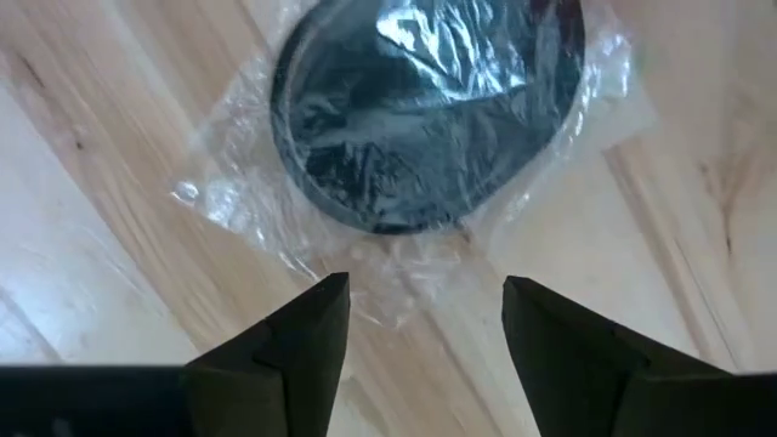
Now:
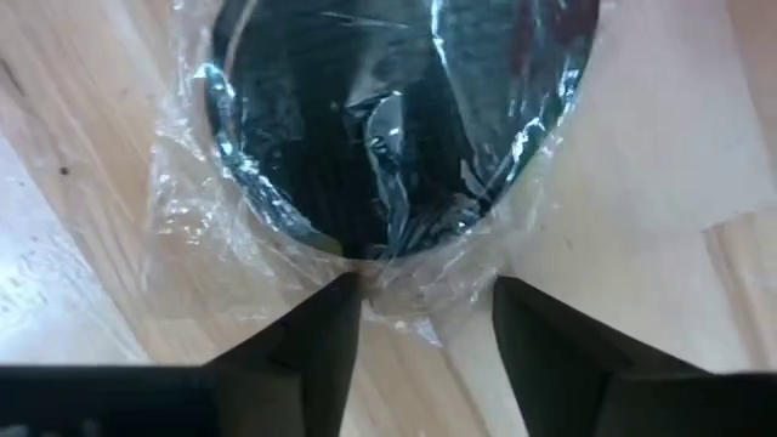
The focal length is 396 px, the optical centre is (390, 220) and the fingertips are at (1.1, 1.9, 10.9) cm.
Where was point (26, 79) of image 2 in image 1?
[46, 75]
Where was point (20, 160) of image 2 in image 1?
[45, 141]
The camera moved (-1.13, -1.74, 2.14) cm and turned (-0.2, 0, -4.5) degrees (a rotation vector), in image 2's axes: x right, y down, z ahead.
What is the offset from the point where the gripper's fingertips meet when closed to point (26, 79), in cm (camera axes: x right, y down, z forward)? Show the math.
Same point in image 1: (46, 75)
Lens distortion: small
Corrected for the turn = (46, 75) rotated by (0.2, 0, 4.5) degrees = (58, 47)
Parallax in x = 58 − 26 = 32 px
Pixels from centre = 58 − 390 = -332 px
Depth = (focal length × move right − pixels from centre × move ahead) / parallax = (396 × (-1.13) − (-332) × 2.14) / 32 = (-447.48 − (-710.48)) / 32 = 263 / 32 = 8.2 cm
Right of the camera ≈ -7.7 cm
Down from the camera ≈ -3.0 cm
From the fingertips = (right, down, depth) − fingertips = (-7.7, -3.0, 8.2) − (1.1, 1.9, 10.9) = (-8.8, -4.9, -2.7) cm
Would closing now pinch that exact spot? no
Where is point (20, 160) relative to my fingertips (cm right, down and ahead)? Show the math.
Same point in image 1: (45, 141)
Lens distortion: small
Corrected for the turn = (45, 141) rotated by (0.2, 0, 4.5) degrees = (52, 113)
Parallax in y = 113 − 160 = -47 px
Pixels from centre = 113 − 220 = -107 px
Depth = (focal length × move down − pixels from centre × move ahead) / parallax = (396 × (-1.74) − (-107) × 2.14) / (-47) = (-689.04 − (-228.98)) / (-47) = -460.06 / (-47) = 9.8 cm
Right of the camera ≈ -9.3 cm
Down from the camera ≈ -1.5 cm
From the fingertips = (right, down, depth) − fingertips = (-9.3, -1.5, 9.8) − (1.1, 1.9, 10.9) = (-10.4, -3.4, -1.1) cm
Would closing now pinch that exact spot? no
